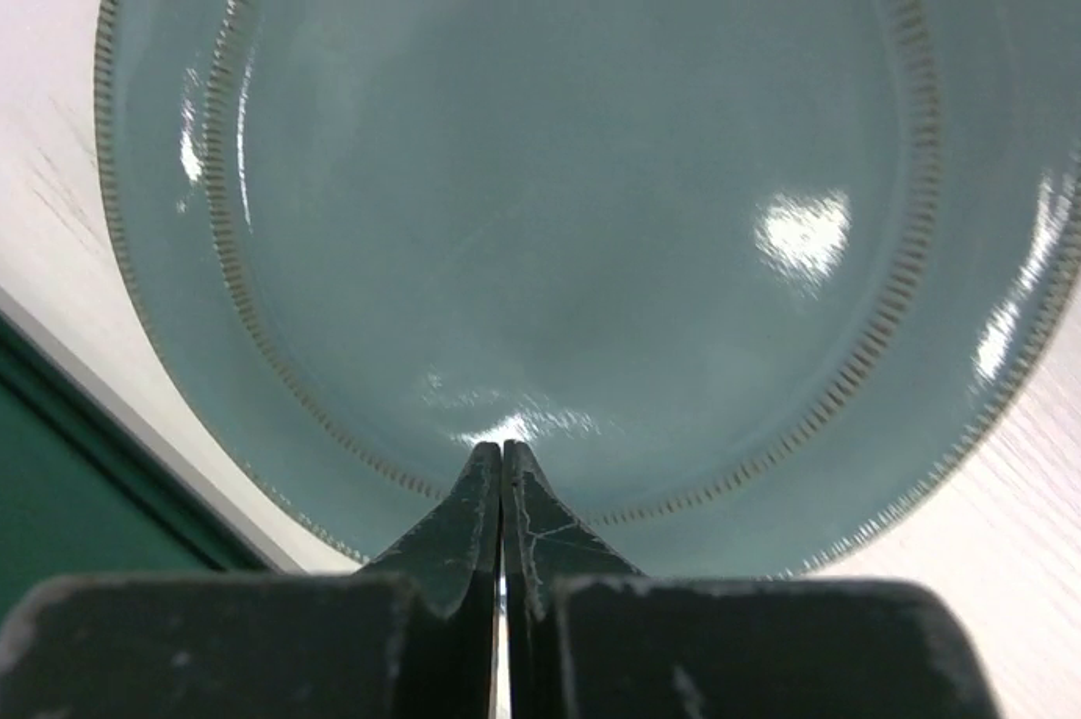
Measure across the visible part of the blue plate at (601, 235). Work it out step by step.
Real size: about 24.3 cm
Edge pixels: (129, 287), (1070, 287)
Size in the image = 1070 - 129 = 941 px
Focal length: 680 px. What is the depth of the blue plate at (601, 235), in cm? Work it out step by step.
Depth = focal length * real size / size in the image = 680 * 24.3 / 941 = 17.6 cm
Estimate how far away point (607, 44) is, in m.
0.15
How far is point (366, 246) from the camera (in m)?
0.18
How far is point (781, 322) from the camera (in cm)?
16.1
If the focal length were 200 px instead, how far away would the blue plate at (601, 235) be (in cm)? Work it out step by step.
Depth = focal length * real size / size in the image = 200 * 24.3 / 941 = 5.2 cm
